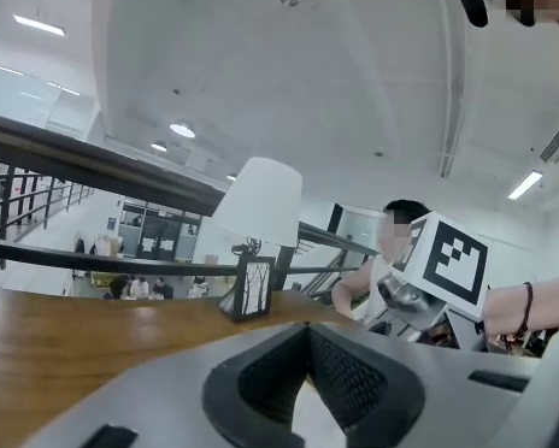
Query: In terms of distance from the camera, by what margin does point (271, 127) exceed point (247, 199)?
a: 12.1 ft
b: 8.0 ft
Result: a: 12.1 ft
Query: Given point (301, 99) and point (184, 206), return the one closer to the camera.
a: point (184, 206)
b: point (301, 99)
Result: a: point (184, 206)
Query: Kindly provide the distance between point (301, 99) and point (247, 199).
a: 30.3 ft
b: 11.4 ft
c: 18.6 ft
d: 49.3 ft
Result: b: 11.4 ft
